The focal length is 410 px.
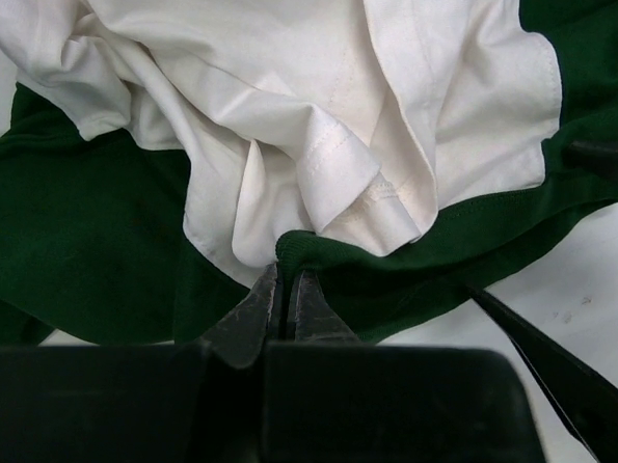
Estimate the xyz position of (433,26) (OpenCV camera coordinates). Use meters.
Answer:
(0.057, -0.095, 0.186)

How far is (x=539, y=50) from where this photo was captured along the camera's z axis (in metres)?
0.191

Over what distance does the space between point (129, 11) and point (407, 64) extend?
0.117 m

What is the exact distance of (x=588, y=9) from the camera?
0.702 ft

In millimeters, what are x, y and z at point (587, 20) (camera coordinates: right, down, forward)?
(140, -106, 203)

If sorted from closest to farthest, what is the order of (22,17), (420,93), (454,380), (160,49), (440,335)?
(454,380) < (22,17) < (160,49) < (420,93) < (440,335)

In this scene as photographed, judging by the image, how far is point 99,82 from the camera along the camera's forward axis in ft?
0.556

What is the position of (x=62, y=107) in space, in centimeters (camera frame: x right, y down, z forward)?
(-11.4, -5.7, 18.6)

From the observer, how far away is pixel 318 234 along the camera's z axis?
156 millimetres

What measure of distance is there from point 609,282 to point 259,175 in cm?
22.1

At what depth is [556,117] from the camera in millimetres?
196

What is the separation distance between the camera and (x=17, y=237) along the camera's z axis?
0.200m

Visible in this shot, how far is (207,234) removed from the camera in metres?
0.171

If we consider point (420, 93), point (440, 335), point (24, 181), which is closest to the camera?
point (420, 93)

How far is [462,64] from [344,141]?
0.096 meters

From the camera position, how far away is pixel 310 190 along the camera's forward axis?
15.5 cm

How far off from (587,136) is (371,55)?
0.347 ft

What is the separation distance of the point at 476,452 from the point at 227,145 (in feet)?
0.541

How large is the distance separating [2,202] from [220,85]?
13.3 centimetres

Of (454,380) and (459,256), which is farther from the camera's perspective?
(459,256)

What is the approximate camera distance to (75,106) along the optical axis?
0.184m

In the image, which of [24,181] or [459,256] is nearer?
[459,256]
